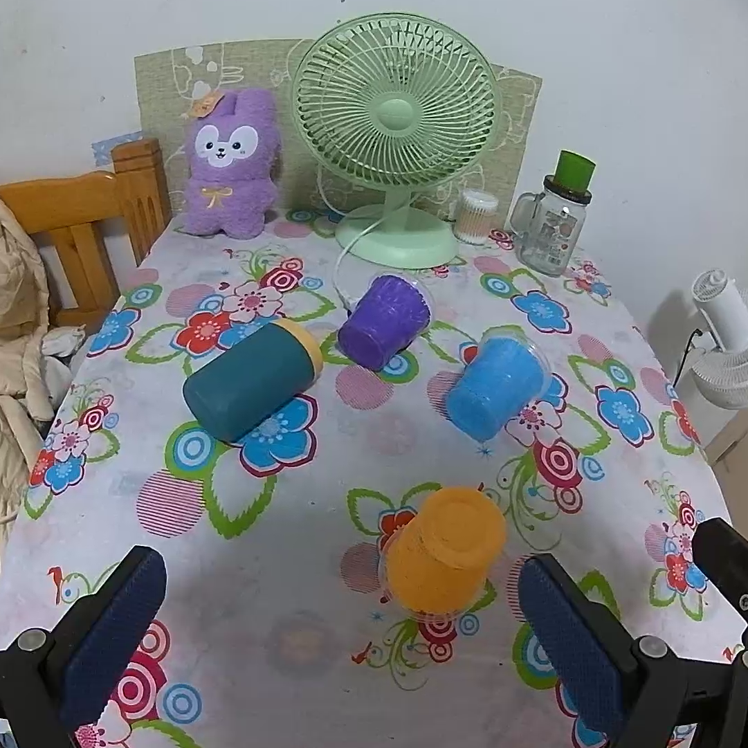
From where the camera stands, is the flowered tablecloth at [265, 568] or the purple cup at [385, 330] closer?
the flowered tablecloth
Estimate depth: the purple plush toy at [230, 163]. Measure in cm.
47.1 centimetres
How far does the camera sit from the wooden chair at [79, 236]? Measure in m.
0.586 metres
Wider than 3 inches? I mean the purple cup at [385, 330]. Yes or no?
no
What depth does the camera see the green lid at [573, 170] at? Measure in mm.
425 millimetres
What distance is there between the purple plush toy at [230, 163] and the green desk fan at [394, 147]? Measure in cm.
23.7 centimetres
